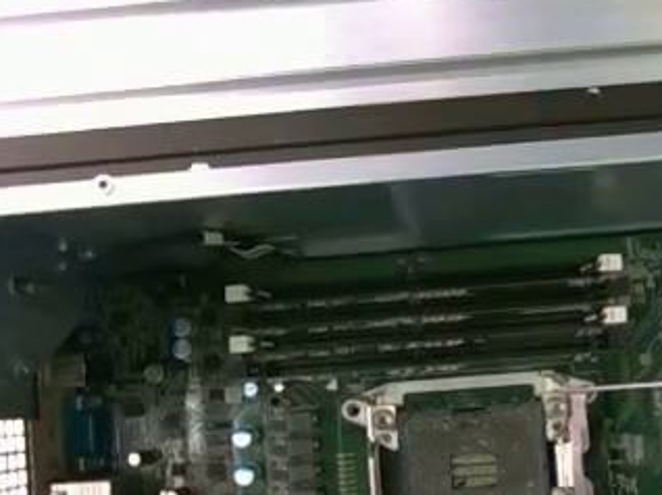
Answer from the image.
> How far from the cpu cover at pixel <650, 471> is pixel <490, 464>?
6.5 centimeters
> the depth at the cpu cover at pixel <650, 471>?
31.0 centimeters
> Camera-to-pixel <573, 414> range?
31.0 centimeters
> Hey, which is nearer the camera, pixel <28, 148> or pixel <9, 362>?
Pixel <28, 148>
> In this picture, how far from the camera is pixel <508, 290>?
32.9 centimeters
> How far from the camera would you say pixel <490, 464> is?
31.9 centimeters
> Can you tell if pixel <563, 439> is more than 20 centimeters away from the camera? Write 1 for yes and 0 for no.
1
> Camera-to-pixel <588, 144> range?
18.7 centimeters
